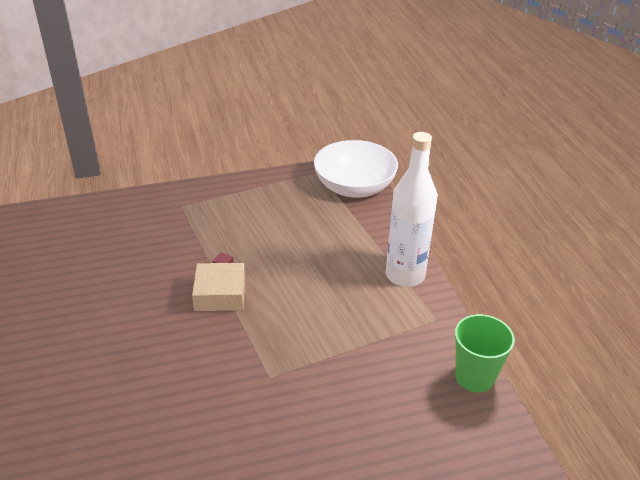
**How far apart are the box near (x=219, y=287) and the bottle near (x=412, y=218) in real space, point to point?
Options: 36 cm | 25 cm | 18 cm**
36 cm

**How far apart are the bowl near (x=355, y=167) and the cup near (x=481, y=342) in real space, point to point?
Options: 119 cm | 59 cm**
59 cm

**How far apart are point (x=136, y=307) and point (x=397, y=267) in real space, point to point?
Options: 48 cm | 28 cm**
48 cm

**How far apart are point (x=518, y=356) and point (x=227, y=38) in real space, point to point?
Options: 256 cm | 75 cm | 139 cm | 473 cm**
256 cm

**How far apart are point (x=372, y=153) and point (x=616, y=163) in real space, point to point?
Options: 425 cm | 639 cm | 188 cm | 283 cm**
188 cm

